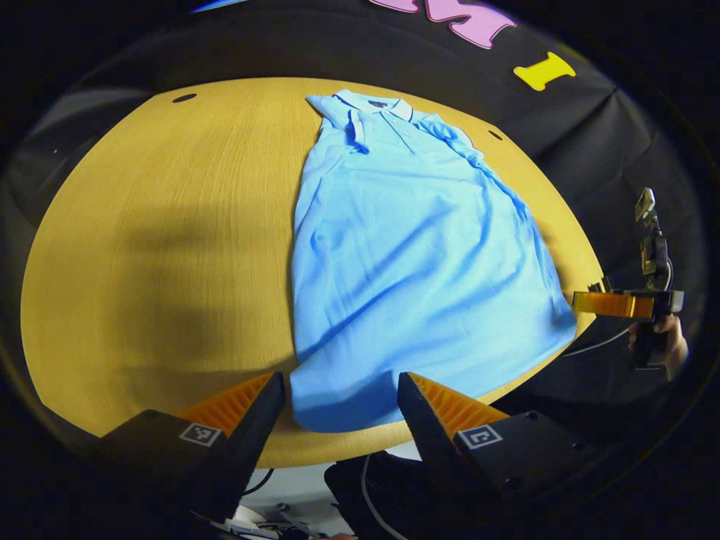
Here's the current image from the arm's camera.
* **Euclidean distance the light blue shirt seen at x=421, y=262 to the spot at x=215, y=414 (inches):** 8
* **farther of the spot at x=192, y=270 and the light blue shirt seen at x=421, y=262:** light blue shirt seen at x=421, y=262
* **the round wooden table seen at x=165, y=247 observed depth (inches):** 6
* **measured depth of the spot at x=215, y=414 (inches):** 3
